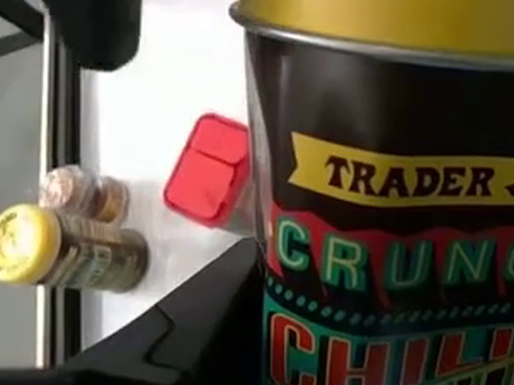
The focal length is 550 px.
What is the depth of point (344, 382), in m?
0.069
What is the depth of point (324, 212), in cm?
6.3
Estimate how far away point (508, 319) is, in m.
0.069
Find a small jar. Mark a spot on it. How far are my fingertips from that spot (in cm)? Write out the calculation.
Where the fingertips would meet: pixel (378, 266), depth ≈ 11.0 cm
Small jar: pixel (48, 247), depth ≈ 33.2 cm
Ahead = object depth - fingertip depth = 33.2 - 11.0 = 22.2 cm
Right of the fingertips ≈ -17.8 cm
Down from the fingertips ≈ 2.8 cm
Straight-line distance = √(ahead² + right² + down²) = √(22.2² + (-17.8)² + 2.8²) = 28.6 cm
